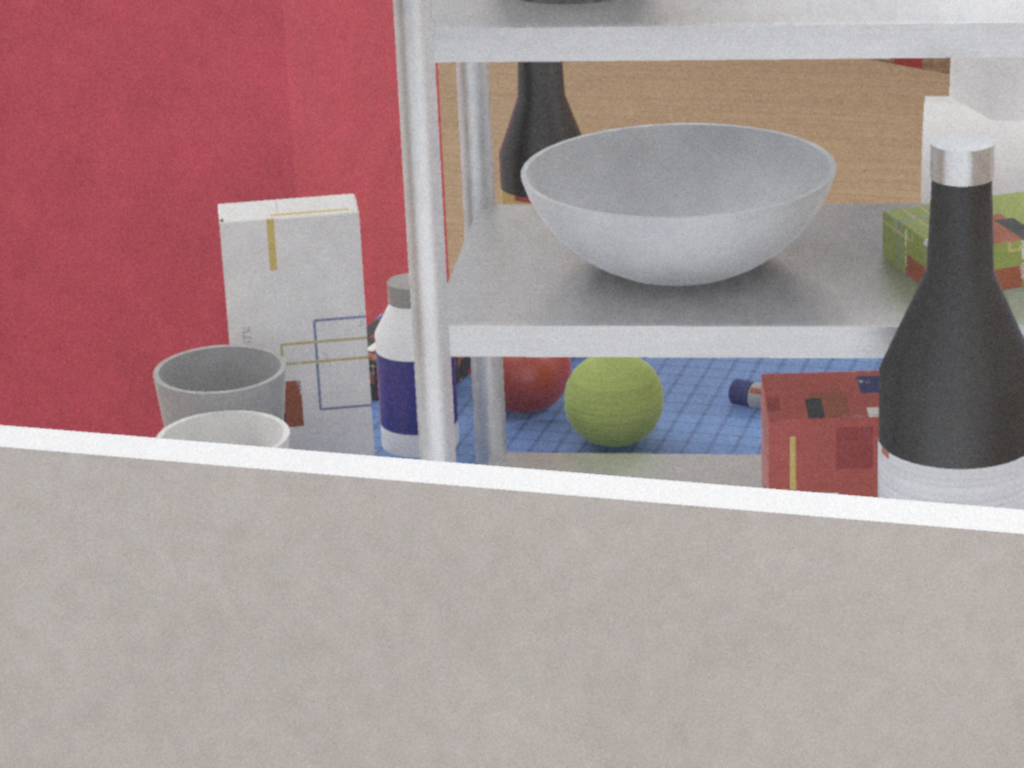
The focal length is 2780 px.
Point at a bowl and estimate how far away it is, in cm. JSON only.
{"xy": [679, 188], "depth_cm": 158.5}
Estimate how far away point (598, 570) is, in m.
1.063
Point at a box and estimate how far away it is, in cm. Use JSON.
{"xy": [304, 311], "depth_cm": 166.0}
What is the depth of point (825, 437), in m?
1.536
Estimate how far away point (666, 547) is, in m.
1.051
